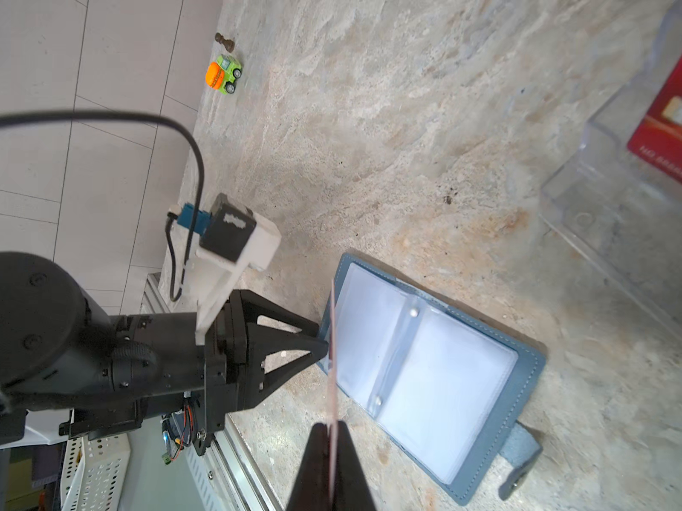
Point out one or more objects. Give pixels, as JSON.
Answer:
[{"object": "clear stand", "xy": [637, 212]}]

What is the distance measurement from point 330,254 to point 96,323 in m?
0.183

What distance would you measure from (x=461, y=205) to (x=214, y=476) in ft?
1.403

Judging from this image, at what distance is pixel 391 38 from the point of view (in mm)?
265

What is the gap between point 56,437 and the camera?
0.319 metres

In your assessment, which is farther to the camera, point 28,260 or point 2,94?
point 2,94

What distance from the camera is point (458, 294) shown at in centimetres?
19.9

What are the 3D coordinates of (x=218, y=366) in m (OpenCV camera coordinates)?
(-0.080, 0.068, 0.177)

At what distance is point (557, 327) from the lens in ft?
0.538

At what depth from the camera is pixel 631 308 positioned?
14.7cm

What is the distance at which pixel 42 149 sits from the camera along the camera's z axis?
0.463m

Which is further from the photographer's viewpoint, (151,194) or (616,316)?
(151,194)

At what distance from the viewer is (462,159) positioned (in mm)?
211

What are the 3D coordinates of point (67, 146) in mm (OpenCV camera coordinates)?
(-475, -176, 482)

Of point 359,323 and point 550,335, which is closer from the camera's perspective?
point 550,335

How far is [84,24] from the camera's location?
458 mm

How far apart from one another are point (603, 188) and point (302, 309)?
23.8 centimetres

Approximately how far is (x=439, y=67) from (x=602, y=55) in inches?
3.77
